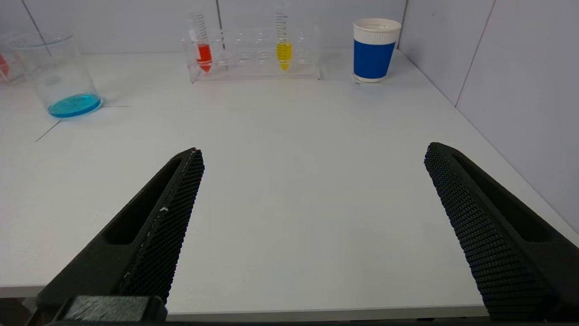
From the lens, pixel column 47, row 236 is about twenty-seven centimetres away.
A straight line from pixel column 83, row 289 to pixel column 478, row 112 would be forty-six centimetres long.
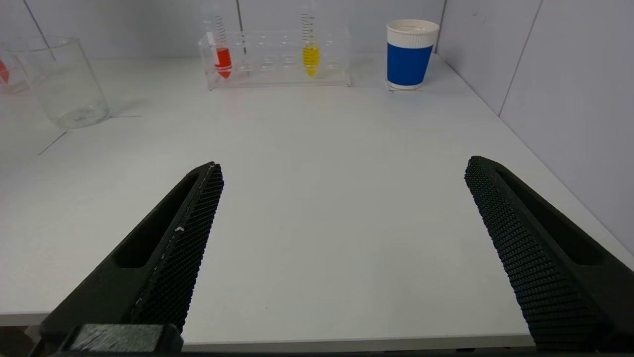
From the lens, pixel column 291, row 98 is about fifty centimetres away.
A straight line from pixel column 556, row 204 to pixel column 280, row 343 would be twenty-eight centimetres long.
